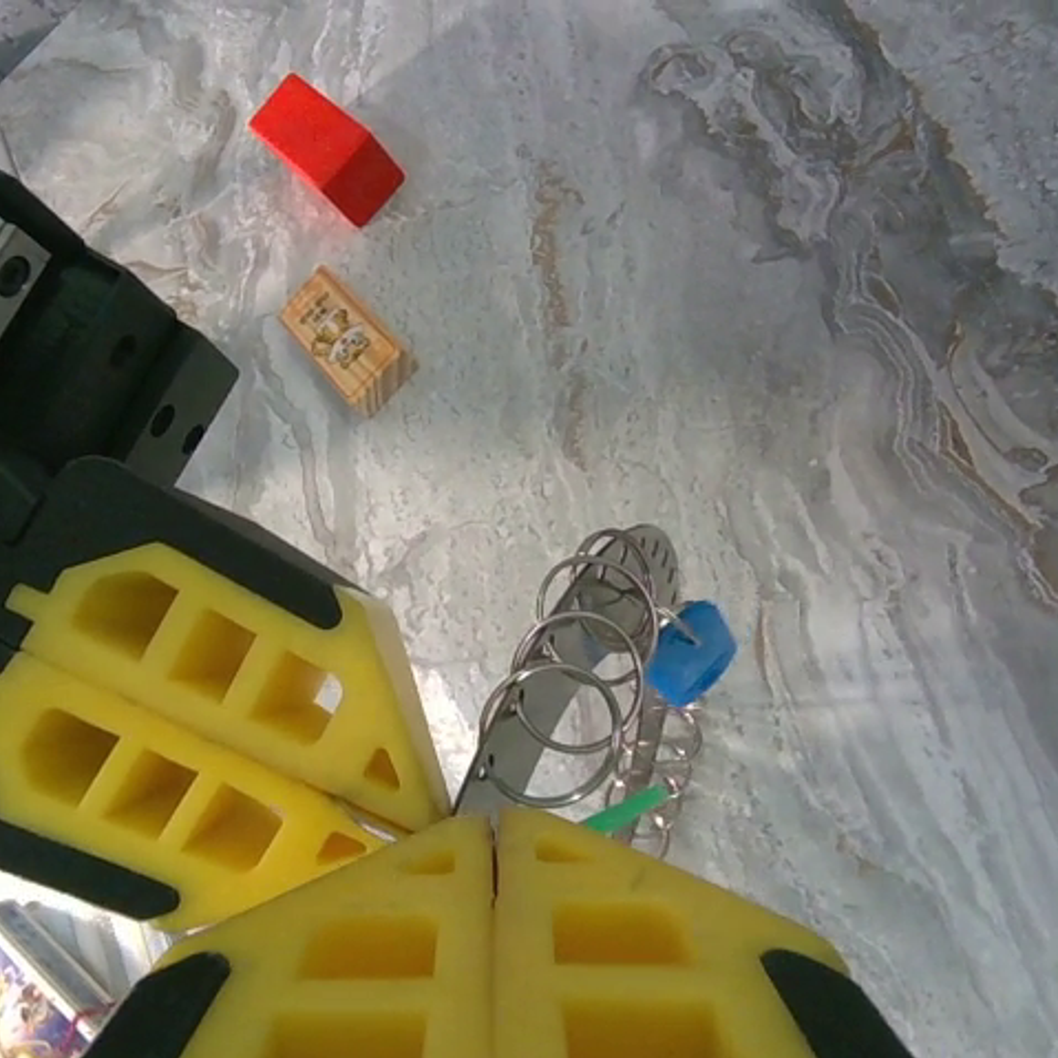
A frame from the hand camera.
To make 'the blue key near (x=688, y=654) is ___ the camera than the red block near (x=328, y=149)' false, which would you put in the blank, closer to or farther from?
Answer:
farther from
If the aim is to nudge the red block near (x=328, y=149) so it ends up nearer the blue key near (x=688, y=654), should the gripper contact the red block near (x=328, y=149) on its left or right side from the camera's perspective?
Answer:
left
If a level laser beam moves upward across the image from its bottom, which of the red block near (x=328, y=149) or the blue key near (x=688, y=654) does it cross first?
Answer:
the blue key
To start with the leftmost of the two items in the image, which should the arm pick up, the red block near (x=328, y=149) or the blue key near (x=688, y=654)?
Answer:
the red block
